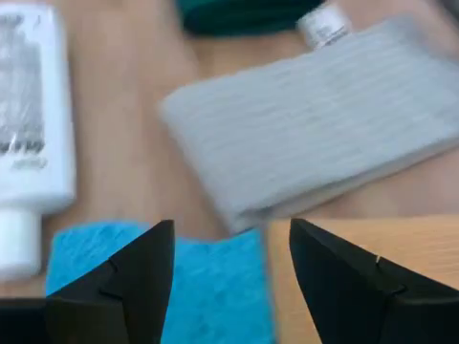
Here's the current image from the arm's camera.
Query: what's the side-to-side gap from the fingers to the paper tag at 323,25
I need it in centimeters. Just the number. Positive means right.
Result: 9.2
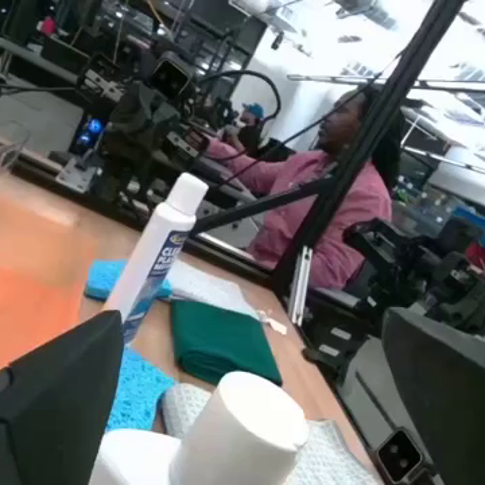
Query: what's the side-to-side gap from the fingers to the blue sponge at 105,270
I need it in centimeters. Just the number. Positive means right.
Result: -13.9
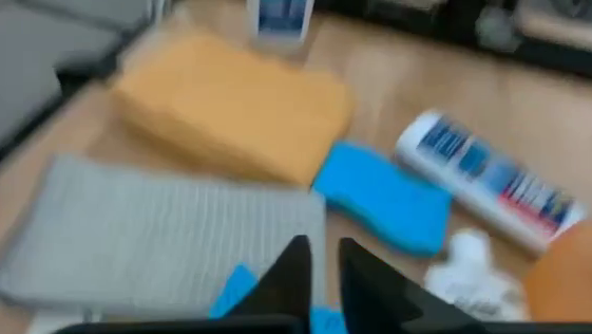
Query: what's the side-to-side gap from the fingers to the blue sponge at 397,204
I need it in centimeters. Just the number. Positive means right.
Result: 6.2
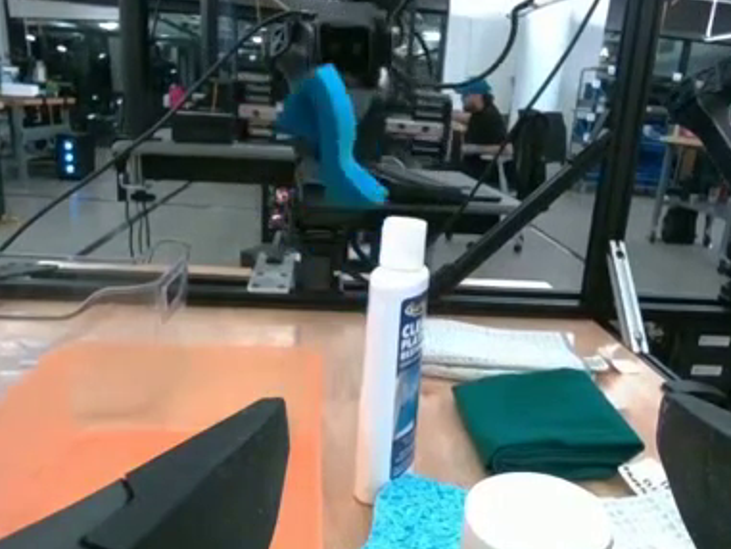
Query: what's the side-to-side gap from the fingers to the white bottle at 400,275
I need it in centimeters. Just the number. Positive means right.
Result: -1.8
